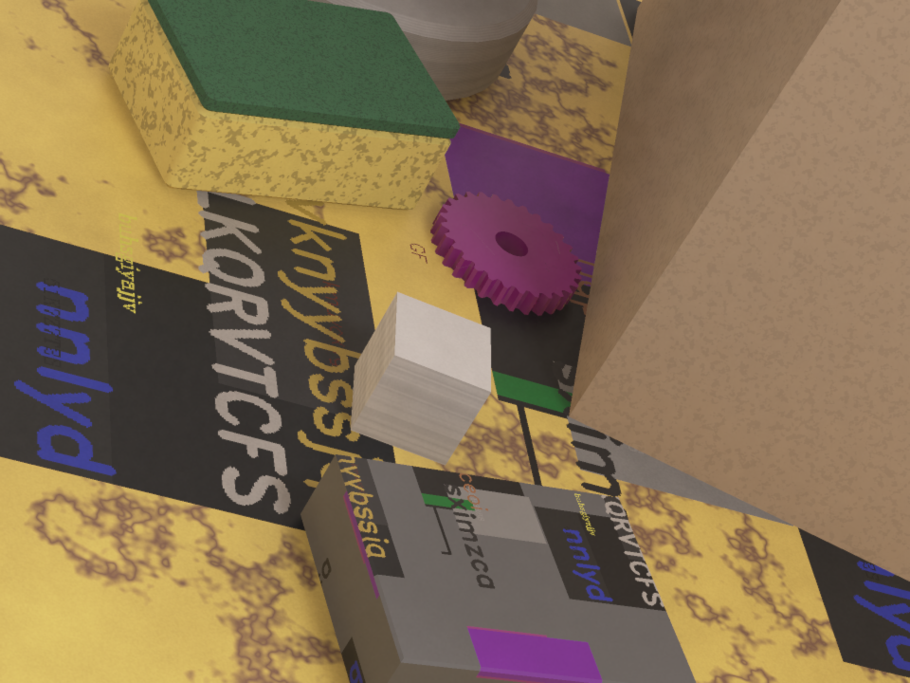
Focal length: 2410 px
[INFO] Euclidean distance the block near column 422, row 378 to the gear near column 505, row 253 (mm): 118
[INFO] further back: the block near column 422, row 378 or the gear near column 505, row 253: gear
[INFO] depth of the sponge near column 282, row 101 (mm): 755
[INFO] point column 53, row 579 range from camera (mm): 610
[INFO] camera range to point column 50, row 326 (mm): 684
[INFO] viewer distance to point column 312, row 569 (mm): 657
